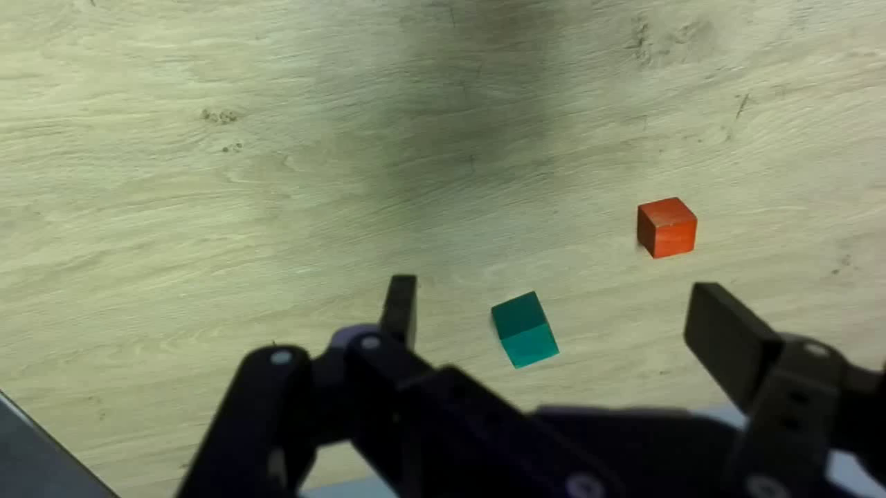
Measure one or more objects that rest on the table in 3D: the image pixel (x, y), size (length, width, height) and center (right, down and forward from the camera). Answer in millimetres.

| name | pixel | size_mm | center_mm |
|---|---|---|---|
| red cube | [666, 227] | [41, 37, 42] | [207, -20, 477] |
| teal cube | [525, 333] | [50, 41, 52] | [85, 83, 529] |

